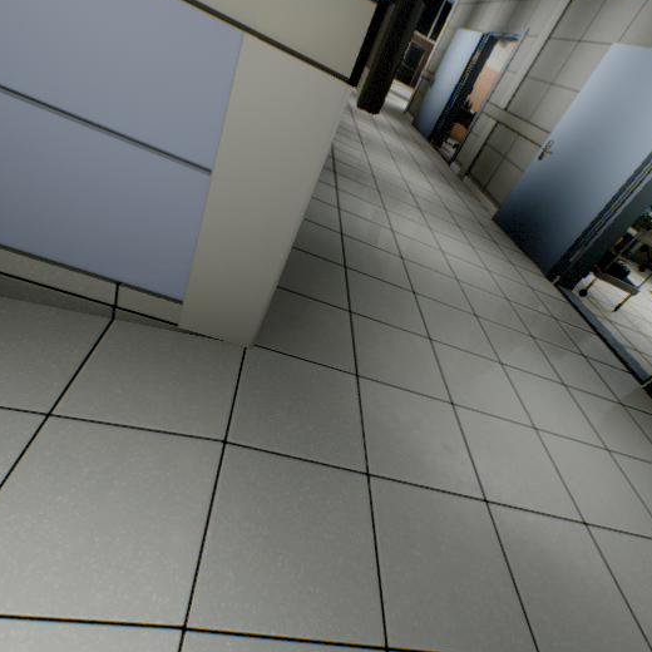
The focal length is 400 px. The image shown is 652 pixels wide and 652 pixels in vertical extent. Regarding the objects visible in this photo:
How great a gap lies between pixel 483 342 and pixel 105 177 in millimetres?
2161

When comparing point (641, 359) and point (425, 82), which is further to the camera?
point (425, 82)

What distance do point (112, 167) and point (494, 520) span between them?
1738mm

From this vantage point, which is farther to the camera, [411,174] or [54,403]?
[411,174]

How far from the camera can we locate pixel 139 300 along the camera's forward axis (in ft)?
4.91

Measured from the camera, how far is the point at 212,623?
86cm

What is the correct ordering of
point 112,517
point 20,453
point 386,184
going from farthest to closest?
1. point 386,184
2. point 20,453
3. point 112,517

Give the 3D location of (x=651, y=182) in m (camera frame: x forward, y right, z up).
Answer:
(3.63, 2.89, 1.26)

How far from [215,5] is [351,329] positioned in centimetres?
135

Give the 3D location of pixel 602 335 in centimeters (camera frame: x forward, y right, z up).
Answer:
(353, 245, -9)

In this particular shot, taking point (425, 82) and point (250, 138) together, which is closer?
point (250, 138)

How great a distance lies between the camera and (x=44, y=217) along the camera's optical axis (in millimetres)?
1330

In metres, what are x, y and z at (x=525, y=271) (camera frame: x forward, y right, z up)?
(4.24, 2.10, 0.56)

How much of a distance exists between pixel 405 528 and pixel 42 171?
1.57 meters

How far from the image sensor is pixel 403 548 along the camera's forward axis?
1189mm

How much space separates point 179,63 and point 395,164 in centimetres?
510

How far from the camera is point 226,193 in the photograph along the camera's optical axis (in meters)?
1.26

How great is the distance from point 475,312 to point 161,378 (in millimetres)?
2213

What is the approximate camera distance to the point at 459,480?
4.94 feet

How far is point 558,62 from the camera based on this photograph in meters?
5.54

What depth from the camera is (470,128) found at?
24.3ft

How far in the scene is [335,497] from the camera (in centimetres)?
124

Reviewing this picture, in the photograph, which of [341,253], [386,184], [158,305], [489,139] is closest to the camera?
[158,305]
